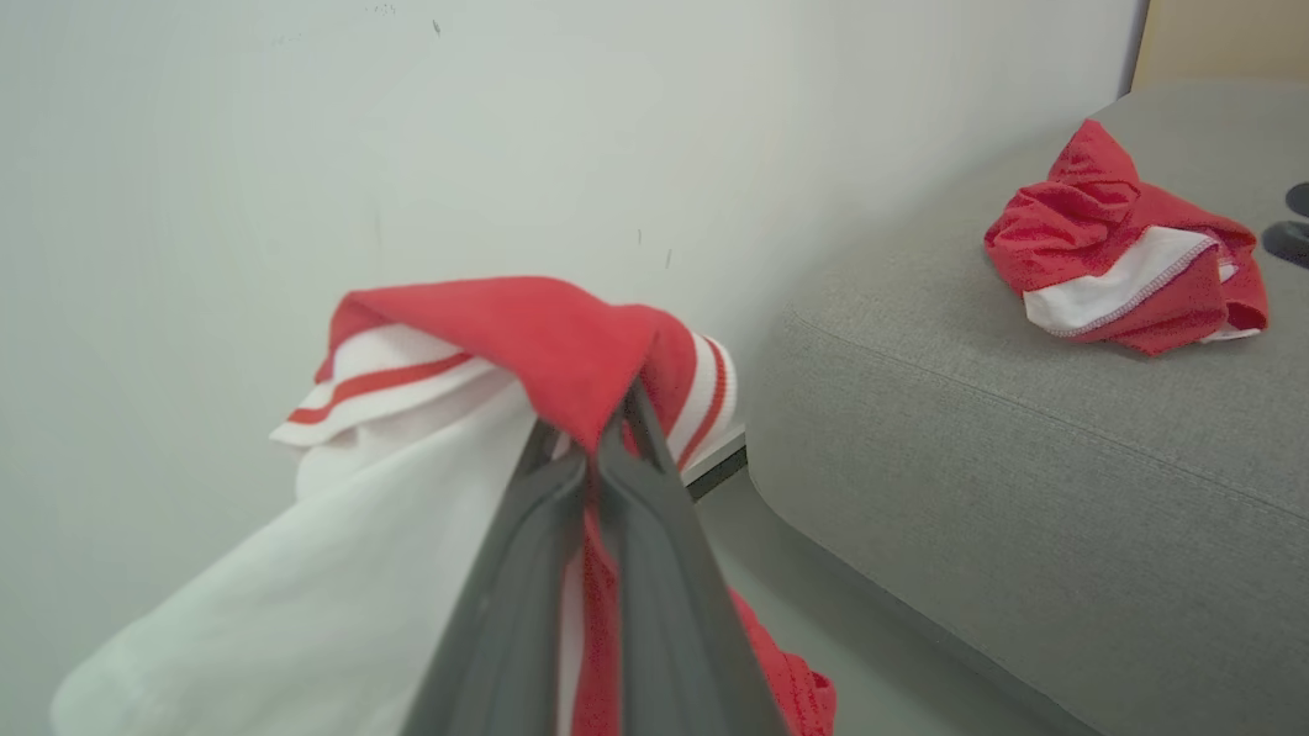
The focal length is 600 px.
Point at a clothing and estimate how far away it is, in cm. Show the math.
Pixel: (1130, 268)
Edge pixels: (1019, 190), (1227, 338)
Size in pixels = sqrt((1227 - 1019)^2 + (338 - 190)^2) = 255 px
Actual size ≈ 15.3 cm
Distance from the camera = focal length * actual size / size in pixels = 600 * 15.3 / 255 = 36.0 cm
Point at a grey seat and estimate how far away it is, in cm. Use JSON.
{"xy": [1097, 502], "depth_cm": 37.1}
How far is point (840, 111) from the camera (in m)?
0.712
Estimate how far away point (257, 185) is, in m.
0.389
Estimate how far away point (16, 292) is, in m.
0.334
